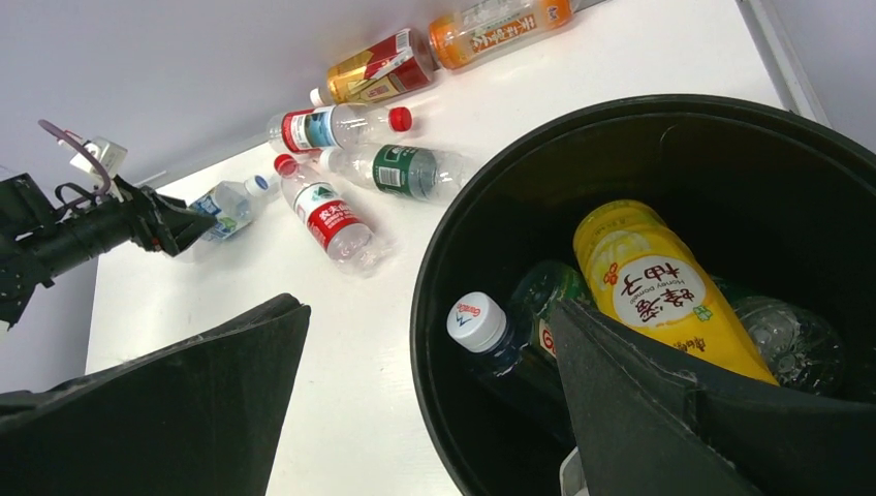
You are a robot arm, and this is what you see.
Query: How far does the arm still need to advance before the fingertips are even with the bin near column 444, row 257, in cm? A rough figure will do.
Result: ~8 cm
